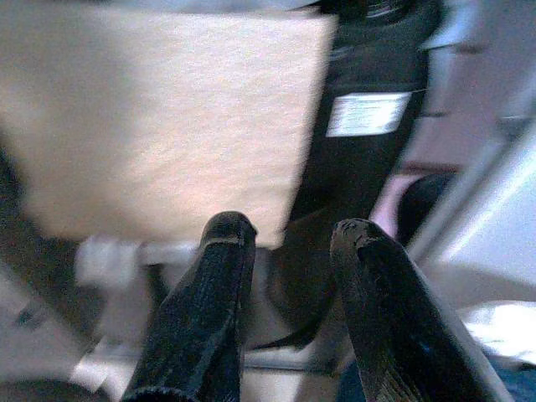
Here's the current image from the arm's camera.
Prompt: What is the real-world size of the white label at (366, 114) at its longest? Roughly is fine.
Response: 7 cm.

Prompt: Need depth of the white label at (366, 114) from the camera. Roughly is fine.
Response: 31 cm.

